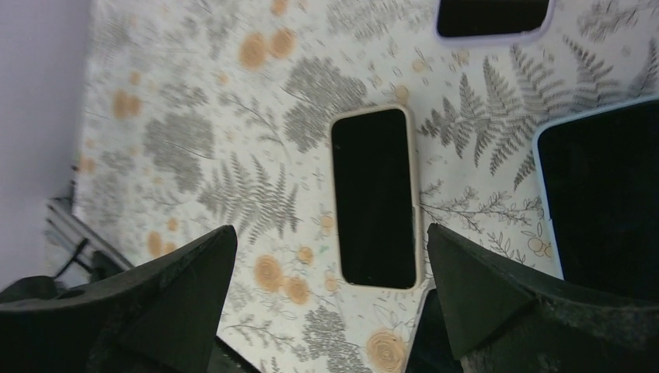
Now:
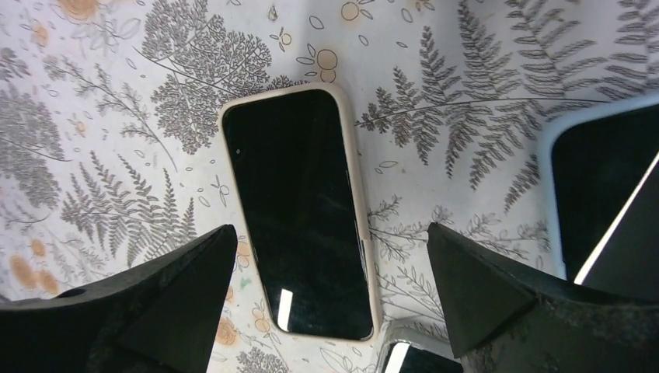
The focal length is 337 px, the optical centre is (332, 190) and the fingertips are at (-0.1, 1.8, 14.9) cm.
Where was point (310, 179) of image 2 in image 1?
[383, 166]
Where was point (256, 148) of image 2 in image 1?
[348, 148]
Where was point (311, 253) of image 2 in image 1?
[377, 222]
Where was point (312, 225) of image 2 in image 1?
[380, 203]
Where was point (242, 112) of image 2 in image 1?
[344, 122]
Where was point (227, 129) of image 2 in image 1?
[333, 133]
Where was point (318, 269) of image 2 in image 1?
[381, 234]
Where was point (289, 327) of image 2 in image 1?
[354, 280]
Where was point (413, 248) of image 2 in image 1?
[450, 218]
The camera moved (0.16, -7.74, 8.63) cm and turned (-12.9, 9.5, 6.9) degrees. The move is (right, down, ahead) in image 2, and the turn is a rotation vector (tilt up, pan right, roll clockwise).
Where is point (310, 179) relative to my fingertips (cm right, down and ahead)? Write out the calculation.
In image 1: (383, 166)
Lens distortion: small
Without the rotation = (383, 166) rotated by (12.9, -9.5, -6.9) degrees = (320, 85)
Disparity in y = 85 − 179 = -94 px
Pixels from centre = 85 − 190 = -105 px
Depth = (focal length × move down − pixels from centre × move ahead) / disparity = (337 × (-7.74) − (-105) × 8.63) / (-94) = (-2608.38 − (-906.15)) / (-94) = -1702.23 / (-94) = 18.1 cm
Right of the camera = (x − centre x) × depth / focal length = (310 − 332) × 18.1 / 337 = -1.2 cm
Down from the camera = (y − centre y) × depth / focal length = (179 − 190) × 18.1 / 337 = -0.6 cm
From the fingertips = (right, down, depth) − fingertips = (-1.2, -0.6, 18.1) − (-0.1, 1.8, 14.9) = (-1.1, -2.4, 3.2) cm
If I closed now, would that point be between the fingertips? no
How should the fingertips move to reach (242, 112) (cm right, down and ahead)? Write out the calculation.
In image 1: (344, 122)
Lens distortion: small
Without the rotation = (344, 122) rotated by (12.9, -9.5, -6.9) degrees = (273, 39)
Disparity in y = 39 − 112 = -73 px
Pixels from centre = 39 − 190 = -151 px
Depth = (focal length × move down − pixels from centre × move ahead) / disparity = (337 × (-7.74) − (-151) × 8.63) / (-73) = (-2608.38 − (-1303.13)) / (-73) = -1305.25 / (-73) = 17.9 cm
Right of the camera = (x − centre x) × depth / focal length = (242 − 332) × 17.9 / 337 = -4.8 cm
Down from the camera = (y − centre y) × depth / focal length = (112 − 190) × 17.9 / 337 = -4.1 cm
From the fingertips = (right, down, depth) − fingertips = (-4.8, -4.1, 17.9) − (-0.1, 1.8, 14.9) = (-4.7, -5.9, 3.0) cm
If I closed now, would that point be between the fingertips? no
